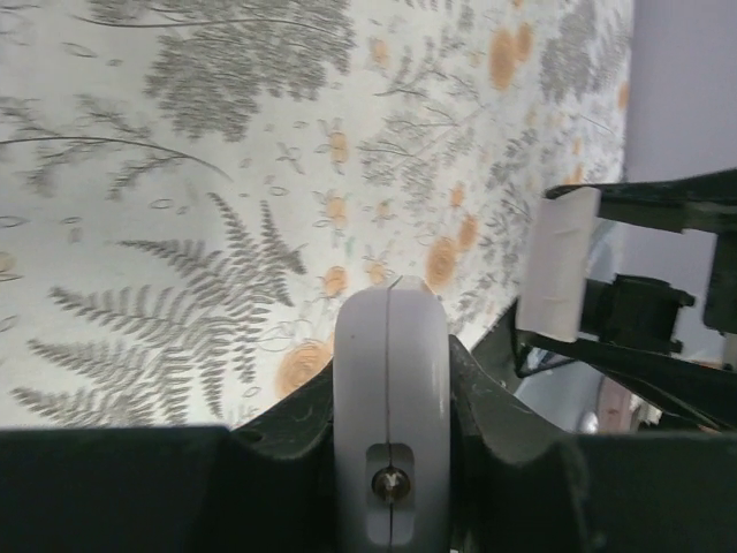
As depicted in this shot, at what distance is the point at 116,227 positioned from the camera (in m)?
0.20

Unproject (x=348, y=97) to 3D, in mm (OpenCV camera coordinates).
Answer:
(-10, -99, 275)

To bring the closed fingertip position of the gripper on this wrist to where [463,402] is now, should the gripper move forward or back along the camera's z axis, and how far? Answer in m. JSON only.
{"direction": "back", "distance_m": 0.057}

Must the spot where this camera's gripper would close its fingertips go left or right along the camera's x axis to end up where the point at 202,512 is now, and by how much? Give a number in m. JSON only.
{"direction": "left", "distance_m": 0.025}

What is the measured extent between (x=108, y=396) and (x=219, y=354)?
0.05 meters

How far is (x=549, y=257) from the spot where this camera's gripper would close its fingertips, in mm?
57

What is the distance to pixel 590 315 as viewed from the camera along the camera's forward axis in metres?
0.52

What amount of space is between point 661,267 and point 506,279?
47.0cm

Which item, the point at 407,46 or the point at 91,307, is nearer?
the point at 91,307

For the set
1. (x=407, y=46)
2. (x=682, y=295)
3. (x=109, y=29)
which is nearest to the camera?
(x=109, y=29)

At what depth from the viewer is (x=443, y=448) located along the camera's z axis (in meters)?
0.07

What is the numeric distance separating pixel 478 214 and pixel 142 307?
0.28 m

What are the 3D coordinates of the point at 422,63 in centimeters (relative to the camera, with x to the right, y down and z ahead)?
(3.5, -13.7, 31.7)

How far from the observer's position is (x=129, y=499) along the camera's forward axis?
32 mm

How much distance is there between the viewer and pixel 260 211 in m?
0.25

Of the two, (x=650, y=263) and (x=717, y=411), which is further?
(x=650, y=263)

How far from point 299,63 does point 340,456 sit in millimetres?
218

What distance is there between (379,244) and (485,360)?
0.22m

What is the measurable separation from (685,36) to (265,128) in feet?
2.11

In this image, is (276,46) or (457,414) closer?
(457,414)

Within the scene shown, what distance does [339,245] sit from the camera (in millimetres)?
294

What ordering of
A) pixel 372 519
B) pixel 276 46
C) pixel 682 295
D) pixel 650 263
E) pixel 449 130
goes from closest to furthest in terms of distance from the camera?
pixel 372 519 < pixel 276 46 < pixel 449 130 < pixel 682 295 < pixel 650 263

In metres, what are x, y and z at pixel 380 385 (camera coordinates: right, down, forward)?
(0.002, 0.015, 0.067)

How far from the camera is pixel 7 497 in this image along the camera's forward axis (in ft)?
0.11

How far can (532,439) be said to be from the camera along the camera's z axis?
71 mm

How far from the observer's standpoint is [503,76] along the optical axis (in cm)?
39.8

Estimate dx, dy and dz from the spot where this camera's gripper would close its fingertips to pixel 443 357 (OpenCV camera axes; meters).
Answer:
(-0.002, -0.009, -0.079)
